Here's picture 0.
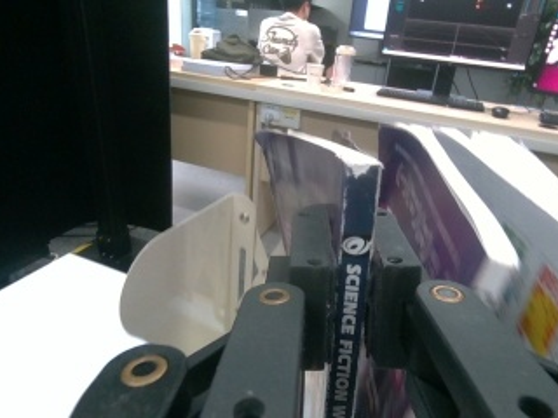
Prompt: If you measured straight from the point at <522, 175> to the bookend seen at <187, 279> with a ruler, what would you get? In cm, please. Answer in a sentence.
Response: It comes to 24.9 cm.

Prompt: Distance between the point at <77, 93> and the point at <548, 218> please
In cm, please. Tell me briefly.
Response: Somewhere around 148.9 cm.

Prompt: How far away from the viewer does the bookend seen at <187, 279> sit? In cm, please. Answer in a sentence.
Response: The depth is 31.5 cm.

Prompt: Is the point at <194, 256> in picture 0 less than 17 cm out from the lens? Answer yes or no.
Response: No

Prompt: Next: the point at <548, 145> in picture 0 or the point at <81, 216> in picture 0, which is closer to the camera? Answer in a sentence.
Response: That's the point at <548, 145> in picture 0.

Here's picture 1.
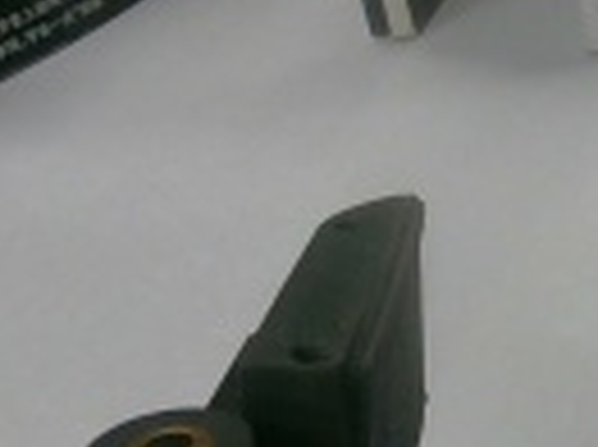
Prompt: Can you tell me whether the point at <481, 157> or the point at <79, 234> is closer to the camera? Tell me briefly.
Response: The point at <481, 157>.

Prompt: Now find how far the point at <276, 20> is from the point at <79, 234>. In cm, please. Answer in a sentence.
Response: My estimate is 10.5 cm.

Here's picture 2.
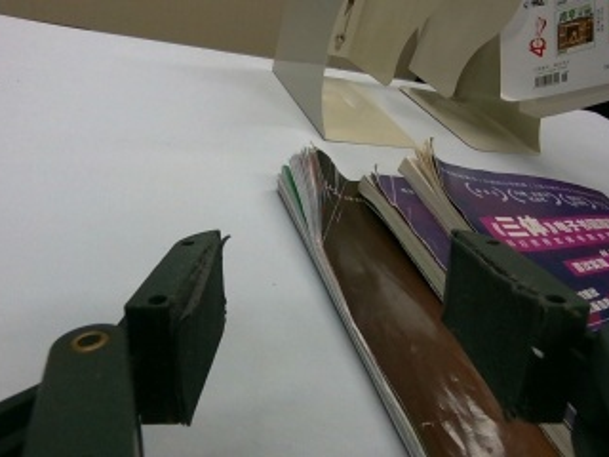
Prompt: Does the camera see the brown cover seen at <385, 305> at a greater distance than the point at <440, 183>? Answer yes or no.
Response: No

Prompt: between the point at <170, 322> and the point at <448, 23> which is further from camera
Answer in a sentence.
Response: The more distant is the point at <448, 23>.

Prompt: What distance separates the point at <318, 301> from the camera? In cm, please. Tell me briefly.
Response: Somewhere near 17.0 cm.

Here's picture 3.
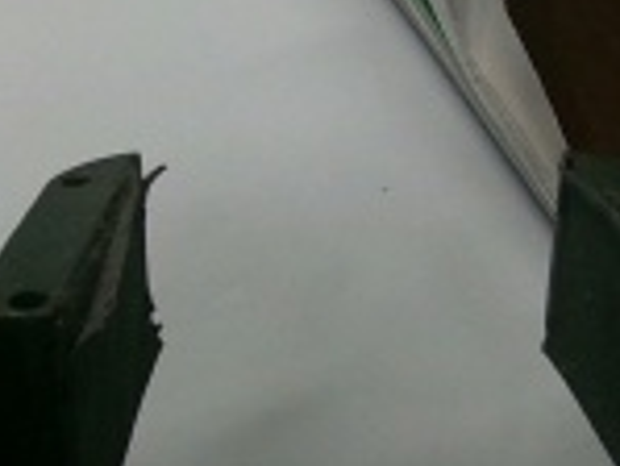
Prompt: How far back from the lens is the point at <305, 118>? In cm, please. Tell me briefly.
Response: Roughly 16.0 cm.

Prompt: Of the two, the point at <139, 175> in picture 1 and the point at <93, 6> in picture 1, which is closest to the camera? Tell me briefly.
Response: Going with the point at <139, 175> in picture 1.

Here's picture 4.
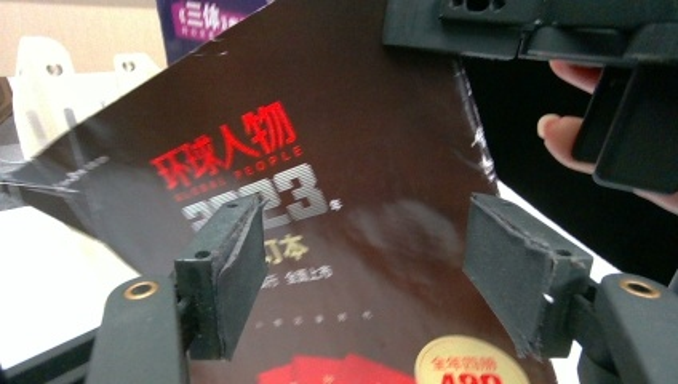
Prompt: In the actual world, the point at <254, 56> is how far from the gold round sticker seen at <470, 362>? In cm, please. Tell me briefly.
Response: 15.2 cm or so.

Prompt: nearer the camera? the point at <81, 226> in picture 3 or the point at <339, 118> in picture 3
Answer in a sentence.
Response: The point at <81, 226> in picture 3 is closest.

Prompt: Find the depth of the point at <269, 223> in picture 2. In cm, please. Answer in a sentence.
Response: That's 20.2 cm.

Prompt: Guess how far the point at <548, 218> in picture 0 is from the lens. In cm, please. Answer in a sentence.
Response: The camera is 12.9 cm from the point at <548, 218> in picture 0.

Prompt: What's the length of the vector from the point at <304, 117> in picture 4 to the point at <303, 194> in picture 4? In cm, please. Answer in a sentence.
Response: That's roughly 3.2 cm.

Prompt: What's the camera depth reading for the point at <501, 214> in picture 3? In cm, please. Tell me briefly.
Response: Depth: 14.5 cm.

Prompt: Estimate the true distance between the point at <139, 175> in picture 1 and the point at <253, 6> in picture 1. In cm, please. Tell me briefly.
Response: ~9.4 cm

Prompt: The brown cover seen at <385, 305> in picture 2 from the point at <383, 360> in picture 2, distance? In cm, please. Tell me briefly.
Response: 2.8 cm

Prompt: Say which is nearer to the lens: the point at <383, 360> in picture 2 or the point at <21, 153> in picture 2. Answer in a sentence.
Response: The point at <383, 360> in picture 2 is nearer.

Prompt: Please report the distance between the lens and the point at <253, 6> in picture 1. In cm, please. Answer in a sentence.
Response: The depth is 34.8 cm.

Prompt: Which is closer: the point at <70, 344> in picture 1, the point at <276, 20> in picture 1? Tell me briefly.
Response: the point at <70, 344> in picture 1

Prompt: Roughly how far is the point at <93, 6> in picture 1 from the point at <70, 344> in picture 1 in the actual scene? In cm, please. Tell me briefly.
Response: About 18.1 cm.

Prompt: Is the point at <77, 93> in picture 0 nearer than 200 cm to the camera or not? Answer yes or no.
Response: Yes

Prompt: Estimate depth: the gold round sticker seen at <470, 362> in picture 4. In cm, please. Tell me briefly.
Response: Looks like 14.3 cm.

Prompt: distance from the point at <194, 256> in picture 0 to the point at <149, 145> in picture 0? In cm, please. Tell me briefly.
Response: Looks like 118.7 cm.

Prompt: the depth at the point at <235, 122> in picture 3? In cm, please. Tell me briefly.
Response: Approximately 16.0 cm.

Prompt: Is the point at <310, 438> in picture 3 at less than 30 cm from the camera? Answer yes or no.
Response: Yes

